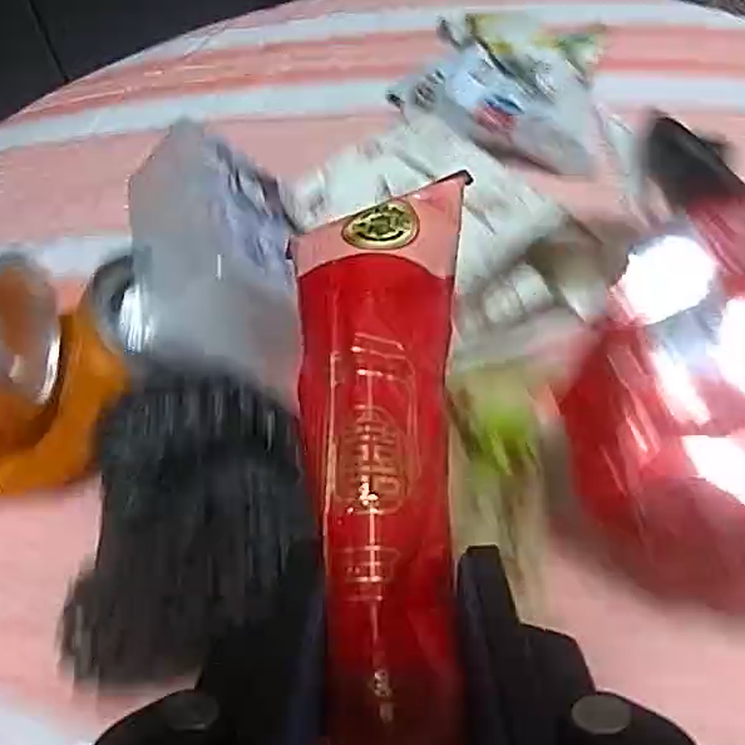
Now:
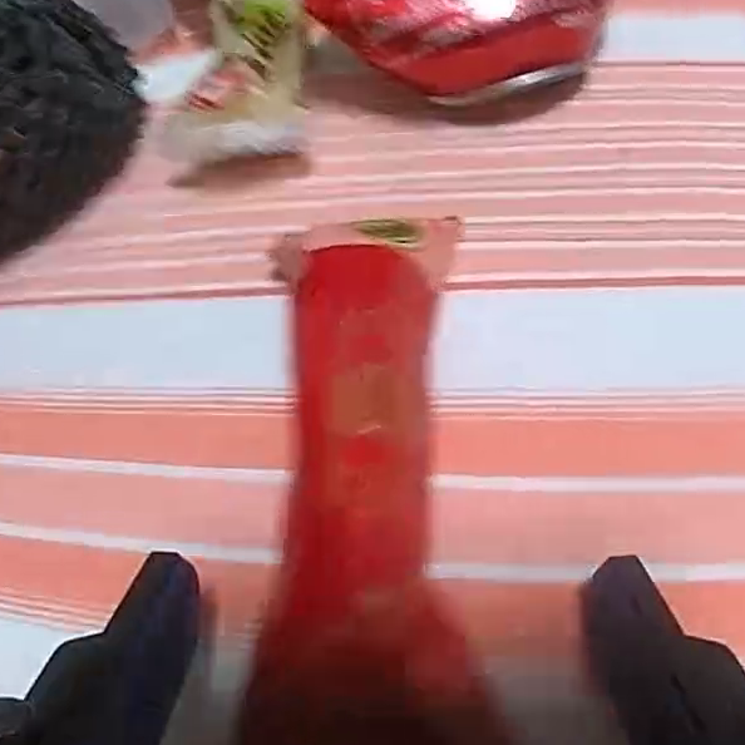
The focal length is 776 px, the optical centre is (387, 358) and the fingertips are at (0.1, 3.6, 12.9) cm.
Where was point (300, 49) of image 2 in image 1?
[540, 485]
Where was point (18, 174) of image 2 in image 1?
[173, 640]
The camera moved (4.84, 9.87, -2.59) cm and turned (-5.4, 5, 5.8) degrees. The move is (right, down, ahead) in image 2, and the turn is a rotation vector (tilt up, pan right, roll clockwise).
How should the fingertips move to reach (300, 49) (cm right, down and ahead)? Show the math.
Match in image 1: (540, 485)
Lens distortion: large, but it mostly cancels out here
Without the rotation = (540, 485) rotated by (5.4, -5, -5.8) degrees = (478, 397)
Disparity in y = 397 - 49 = 348 px
Pixels from centre = 397 - 358 = 39 px
Depth = (focal length * move down - pixels from centre * move ahead) / disparity = (776 * 9.87 - 39 * (-2.59)) / 348 = (7659.12 - (-101.01)) / 348 = 7760.13 / 348 = 22.3 cm
Right of the camera ~ -2.7 cm
Down from the camera ~ -9.4 cm
From the fingertips = (right, down, depth) - fingertips = (-2.7, -9.4, 22.3) - (0.1, 3.6, 12.9) = (-2.8, -13.0, 9.4) cm
Between the fingers? no
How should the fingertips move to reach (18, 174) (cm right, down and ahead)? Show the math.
Match in image 1: (173, 640)
Lens distortion: too large to triangulate
Depth ~ 18.3 cm
Right of the camera ~ -9.7 cm
Down from the camera ~ -4.8 cm
From the fingertips = (right, down, depth) - fingertips = (-9.7, -4.8, 18.3) - (0.1, 3.6, 12.9) = (-9.8, -8.4, 5.4) cm
Between the fingers? no
